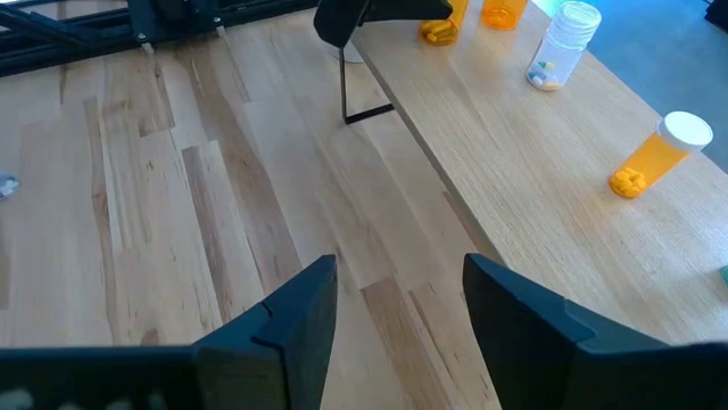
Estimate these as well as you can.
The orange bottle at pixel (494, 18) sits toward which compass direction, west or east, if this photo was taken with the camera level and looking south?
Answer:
West.
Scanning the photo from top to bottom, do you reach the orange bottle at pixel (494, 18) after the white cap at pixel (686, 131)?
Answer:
No.
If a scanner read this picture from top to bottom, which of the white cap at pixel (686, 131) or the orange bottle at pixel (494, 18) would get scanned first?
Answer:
The orange bottle.
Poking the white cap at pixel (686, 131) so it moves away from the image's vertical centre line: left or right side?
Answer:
Left.
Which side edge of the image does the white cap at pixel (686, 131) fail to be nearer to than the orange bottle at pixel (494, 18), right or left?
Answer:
Left.
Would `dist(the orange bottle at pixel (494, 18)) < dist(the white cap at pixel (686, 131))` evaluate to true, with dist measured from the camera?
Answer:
No.
